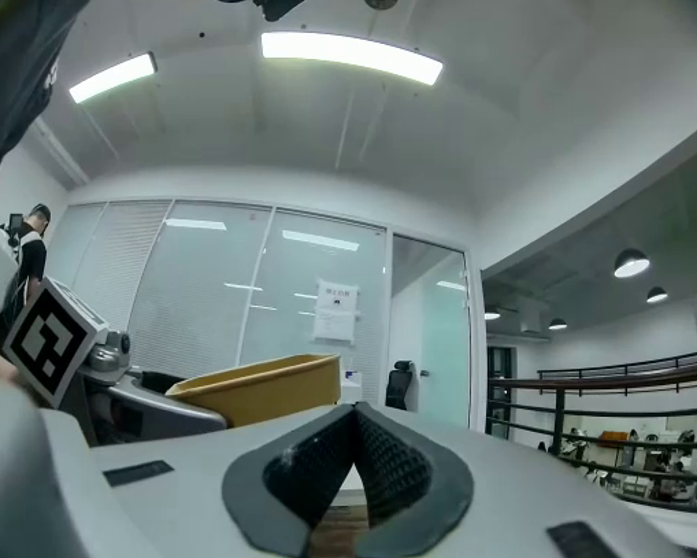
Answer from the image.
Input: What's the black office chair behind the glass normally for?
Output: Sitting on
Input: which one is more distant pixel (x=437, y=340) or pixel (x=211, y=322)
Output: Pixel (x=437, y=340) is the farther one.
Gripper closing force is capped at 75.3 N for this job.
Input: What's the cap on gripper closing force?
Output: It's capped at 75.3 N.
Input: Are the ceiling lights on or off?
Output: They're on.
Input: How far from the camera would you say pixel (x=512, y=196) is, in m?
Output: Maybe 1.66 m.
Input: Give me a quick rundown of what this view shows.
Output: It's an indoor space with white walls, long ceiling lights and a row of glass partitions, with a yellowish-brown bin and a black-and-white square marker near the gripper. A person in dark clothing and a cap is at the left edge. On the right, past dark railings, there's a further area with round hanging lamps.
Input: Say the depth of the container near (x=260, y=387). Give it in m.
Output: Somewhere near 0.15 m.
Input: So how far is the container near (x=260, y=387) from pixel (x=475, y=262), in m?
Output: I'd say 2.39 m.
